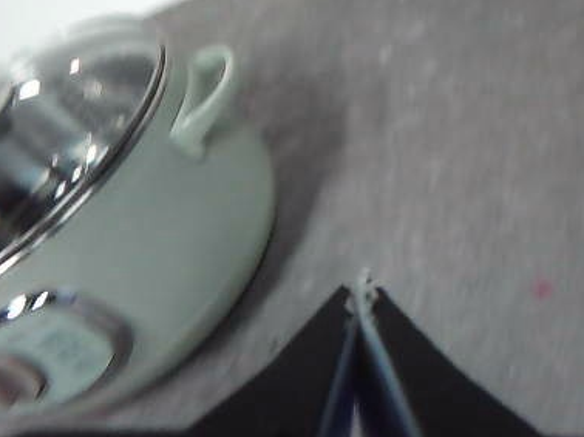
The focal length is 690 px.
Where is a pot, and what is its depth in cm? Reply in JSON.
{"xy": [67, 226], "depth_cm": 34.2}
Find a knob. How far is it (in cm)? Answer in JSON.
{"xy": [5, 380], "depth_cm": 35.5}
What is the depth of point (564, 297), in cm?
33.8
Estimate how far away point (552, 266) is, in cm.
35.2
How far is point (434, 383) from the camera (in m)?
0.09
